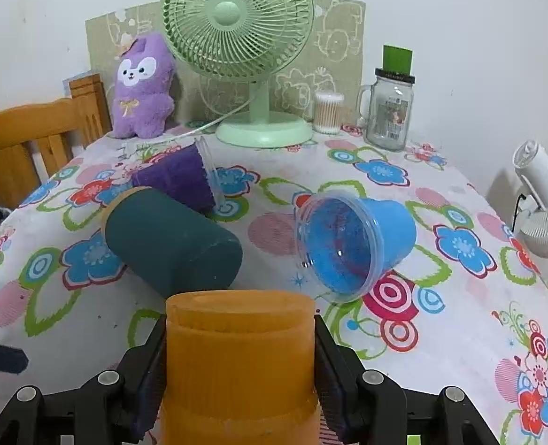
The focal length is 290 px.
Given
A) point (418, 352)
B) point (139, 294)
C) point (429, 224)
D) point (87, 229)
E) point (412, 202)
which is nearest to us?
point (418, 352)

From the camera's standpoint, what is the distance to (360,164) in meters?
0.42

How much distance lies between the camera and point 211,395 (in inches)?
2.83

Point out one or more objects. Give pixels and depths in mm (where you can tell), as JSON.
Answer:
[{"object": "orange cup", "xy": [240, 397], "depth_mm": 72}, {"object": "blue cup", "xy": [355, 242], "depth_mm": 230}, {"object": "bench", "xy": [454, 350], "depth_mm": 167}, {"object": "glass mug jar", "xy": [390, 108]}, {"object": "purple cup", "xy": [177, 179], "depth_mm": 254}, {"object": "green fan", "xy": [240, 45], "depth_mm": 332}]

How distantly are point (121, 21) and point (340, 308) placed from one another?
0.68 meters

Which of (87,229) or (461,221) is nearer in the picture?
(87,229)

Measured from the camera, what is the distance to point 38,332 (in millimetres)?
158

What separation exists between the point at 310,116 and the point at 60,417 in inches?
24.00

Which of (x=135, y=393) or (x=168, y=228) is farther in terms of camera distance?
(x=168, y=228)

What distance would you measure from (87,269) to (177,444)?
0.20 m

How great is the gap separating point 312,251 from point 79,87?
2.029 ft

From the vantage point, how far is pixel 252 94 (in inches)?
18.50

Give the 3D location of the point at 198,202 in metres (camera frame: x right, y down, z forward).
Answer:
(-0.073, -0.020, 0.273)

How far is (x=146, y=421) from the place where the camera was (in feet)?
0.20

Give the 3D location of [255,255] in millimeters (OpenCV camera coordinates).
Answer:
(-15, 28, 245)

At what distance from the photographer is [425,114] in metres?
0.57

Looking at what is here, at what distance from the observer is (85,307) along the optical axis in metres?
0.18

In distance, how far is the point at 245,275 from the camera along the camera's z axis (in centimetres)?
22.4
